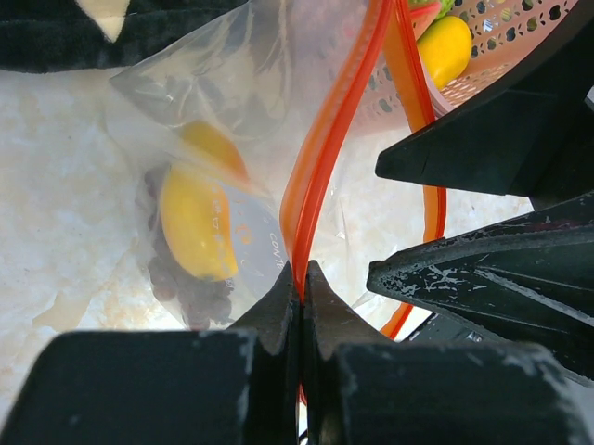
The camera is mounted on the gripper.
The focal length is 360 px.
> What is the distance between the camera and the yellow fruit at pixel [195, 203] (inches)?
13.2
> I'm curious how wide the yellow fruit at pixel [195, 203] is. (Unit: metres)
0.060
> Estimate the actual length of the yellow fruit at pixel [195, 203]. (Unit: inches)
4.1
